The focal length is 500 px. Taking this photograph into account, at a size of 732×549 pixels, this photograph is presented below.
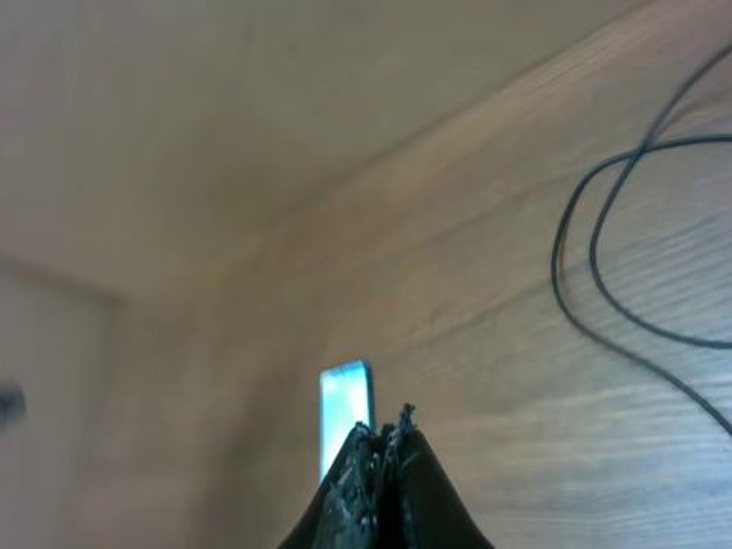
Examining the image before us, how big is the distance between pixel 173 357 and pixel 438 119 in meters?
0.611

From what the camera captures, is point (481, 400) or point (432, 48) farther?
point (432, 48)

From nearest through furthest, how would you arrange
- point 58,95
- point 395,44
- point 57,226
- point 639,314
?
point 639,314
point 395,44
point 58,95
point 57,226

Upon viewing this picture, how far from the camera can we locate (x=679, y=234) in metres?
0.396

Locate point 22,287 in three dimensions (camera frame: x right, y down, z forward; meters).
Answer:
(-0.680, 0.026, 1.018)

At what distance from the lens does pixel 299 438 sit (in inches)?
24.08

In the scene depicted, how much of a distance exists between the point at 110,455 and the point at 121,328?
10.83 inches

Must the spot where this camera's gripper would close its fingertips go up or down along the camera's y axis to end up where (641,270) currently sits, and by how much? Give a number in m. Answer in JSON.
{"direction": "up", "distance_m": 0.038}

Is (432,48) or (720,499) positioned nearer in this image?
(720,499)

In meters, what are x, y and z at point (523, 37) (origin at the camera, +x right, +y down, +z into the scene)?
(0.174, -0.261, 0.530)

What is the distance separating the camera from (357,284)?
0.639 m

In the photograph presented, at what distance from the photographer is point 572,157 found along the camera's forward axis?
1.605 feet

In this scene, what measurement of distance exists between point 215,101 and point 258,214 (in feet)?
0.782

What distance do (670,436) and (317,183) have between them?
568 mm

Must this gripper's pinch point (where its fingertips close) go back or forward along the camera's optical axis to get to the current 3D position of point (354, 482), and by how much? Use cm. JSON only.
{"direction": "back", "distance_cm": 2.6}

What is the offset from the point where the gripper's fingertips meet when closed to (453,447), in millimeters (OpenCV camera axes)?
(78, 131, 374)

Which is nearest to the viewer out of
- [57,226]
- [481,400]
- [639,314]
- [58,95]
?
[639,314]

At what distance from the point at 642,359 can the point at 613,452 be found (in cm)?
7.7

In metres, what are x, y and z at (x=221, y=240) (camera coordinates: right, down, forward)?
(-0.256, -0.062, 0.904)

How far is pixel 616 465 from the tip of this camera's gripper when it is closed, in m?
0.353

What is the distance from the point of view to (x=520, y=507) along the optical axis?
1.341ft

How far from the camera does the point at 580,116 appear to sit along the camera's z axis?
499mm

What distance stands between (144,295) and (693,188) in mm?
1009

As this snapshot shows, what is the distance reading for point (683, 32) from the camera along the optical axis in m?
0.454

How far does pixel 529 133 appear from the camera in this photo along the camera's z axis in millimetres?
536

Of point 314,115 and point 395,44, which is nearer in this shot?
point 395,44

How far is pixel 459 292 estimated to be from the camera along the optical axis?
527mm
